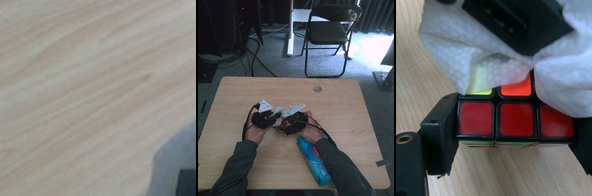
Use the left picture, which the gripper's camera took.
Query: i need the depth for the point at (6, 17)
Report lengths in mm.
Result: 342
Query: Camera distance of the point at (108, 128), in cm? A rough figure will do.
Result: 26
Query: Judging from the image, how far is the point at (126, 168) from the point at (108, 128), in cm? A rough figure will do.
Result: 3
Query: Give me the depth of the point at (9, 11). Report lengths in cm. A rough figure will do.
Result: 35
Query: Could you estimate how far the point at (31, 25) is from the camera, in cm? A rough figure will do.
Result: 33
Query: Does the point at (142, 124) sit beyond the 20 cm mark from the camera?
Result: Yes.
